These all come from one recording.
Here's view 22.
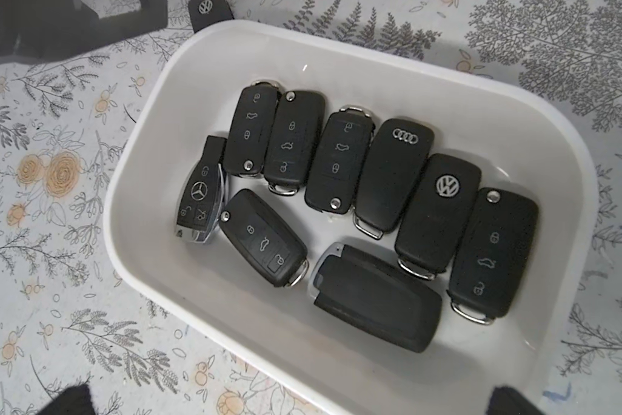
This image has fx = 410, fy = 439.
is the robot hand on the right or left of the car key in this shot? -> left
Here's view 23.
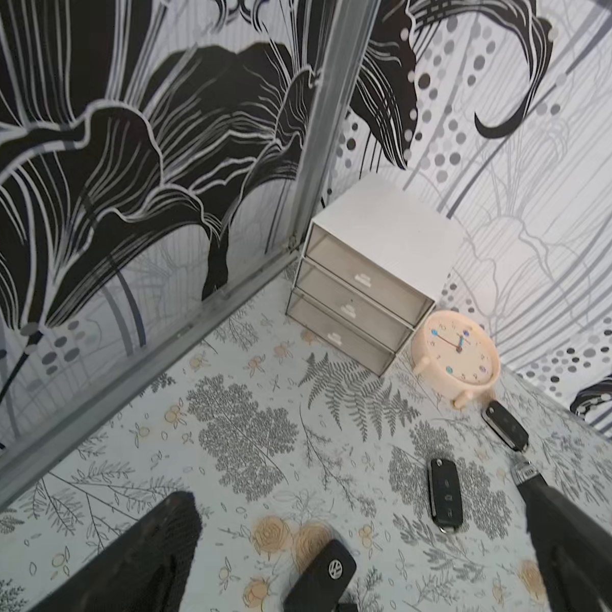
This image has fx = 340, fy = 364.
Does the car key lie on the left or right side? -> right
